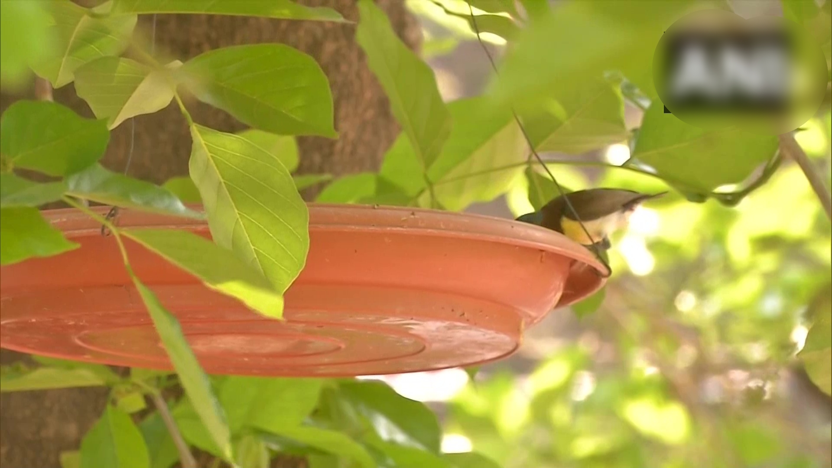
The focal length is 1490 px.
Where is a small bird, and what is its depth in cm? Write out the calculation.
Position in the image: (589, 213)
Opposite edges: (516, 220), (665, 191)
Size in the image = √((665 - 516)² + (220 - 191)²) = 152 px
True size ≈ 9.8 cm
Depth = focal length · true size / size in the image = 1490 · 9.8 / 152 = 96.1 cm
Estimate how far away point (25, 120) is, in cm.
73.6
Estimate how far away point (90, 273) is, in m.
0.786
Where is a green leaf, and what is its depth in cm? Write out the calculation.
Position in the image: (188, 370)
Opposite edges: (128, 268), (229, 458)
Size in the image = √((229 - 128)² + (458 - 268)²) = 215 px
True size ≈ 9.4 cm
Depth = focal length · true size / size in the image = 1490 · 9.4 / 215 = 65.1 cm
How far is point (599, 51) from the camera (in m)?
0.471
